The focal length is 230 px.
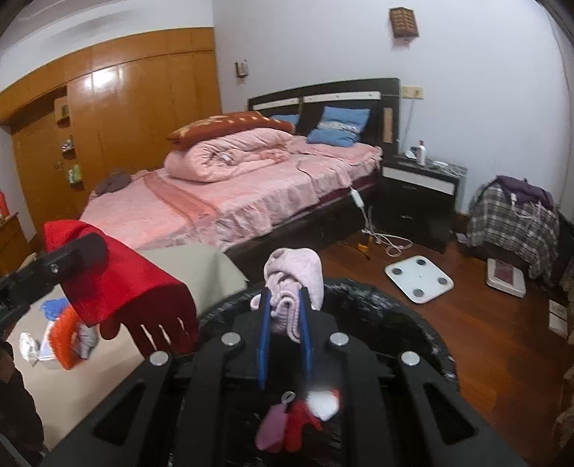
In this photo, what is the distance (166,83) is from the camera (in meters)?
2.440

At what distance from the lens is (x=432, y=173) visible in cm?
102.6

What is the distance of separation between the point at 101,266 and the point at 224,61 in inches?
144.06

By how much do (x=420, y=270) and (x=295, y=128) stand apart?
1670mm

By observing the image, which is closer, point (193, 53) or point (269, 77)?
point (269, 77)

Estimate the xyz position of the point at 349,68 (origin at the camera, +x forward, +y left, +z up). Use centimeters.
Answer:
(145.4, -49.7, 131.1)

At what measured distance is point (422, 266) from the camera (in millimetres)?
1054

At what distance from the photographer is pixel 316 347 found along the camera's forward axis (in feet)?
0.245

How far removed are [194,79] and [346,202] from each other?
301.7 cm

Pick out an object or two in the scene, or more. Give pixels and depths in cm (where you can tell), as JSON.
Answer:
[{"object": "beige table", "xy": [105, 377]}, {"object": "plaid bag", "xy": [515, 225]}, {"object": "pale pink glove", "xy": [295, 278], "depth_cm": 13.4}, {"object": "pink bed", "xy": [245, 195], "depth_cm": 96.5}, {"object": "black nightstand", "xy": [416, 195], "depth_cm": 115.2}, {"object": "black trash bin", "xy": [416, 320], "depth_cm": 23.8}]

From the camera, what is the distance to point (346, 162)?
1296 mm

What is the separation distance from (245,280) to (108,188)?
5.669ft

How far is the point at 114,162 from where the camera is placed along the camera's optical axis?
7.832 ft

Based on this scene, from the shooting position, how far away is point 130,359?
0.762 ft

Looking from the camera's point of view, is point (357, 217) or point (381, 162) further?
point (357, 217)

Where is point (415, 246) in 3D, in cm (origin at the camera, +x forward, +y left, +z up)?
(124.1, -76.7, -7.4)

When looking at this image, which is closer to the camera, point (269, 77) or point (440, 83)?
point (440, 83)

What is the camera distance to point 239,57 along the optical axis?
2.358 m
